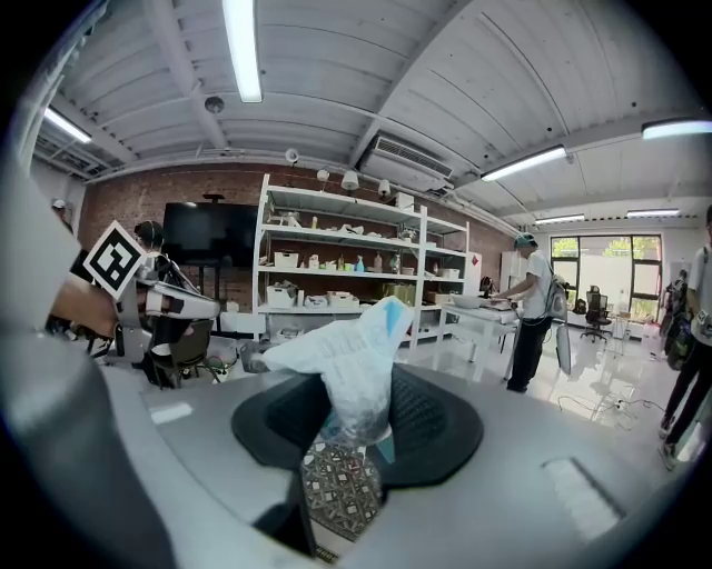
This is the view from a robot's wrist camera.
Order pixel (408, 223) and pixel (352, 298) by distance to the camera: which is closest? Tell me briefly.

Pixel (352, 298) is the nearer one.

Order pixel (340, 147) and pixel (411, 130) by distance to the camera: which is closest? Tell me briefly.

Pixel (411, 130) is the nearer one.

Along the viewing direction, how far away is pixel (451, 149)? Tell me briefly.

I'd say 1.8 m.

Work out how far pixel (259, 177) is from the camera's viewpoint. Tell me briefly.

1.9 m.

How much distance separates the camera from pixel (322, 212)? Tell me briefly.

The depth is 2.2 m.

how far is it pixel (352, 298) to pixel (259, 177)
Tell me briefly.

Close to 2.1 m.

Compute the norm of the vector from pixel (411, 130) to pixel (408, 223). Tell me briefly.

Roughly 1.3 m in a straight line.

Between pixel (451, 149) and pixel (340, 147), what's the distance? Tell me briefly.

1.6 m

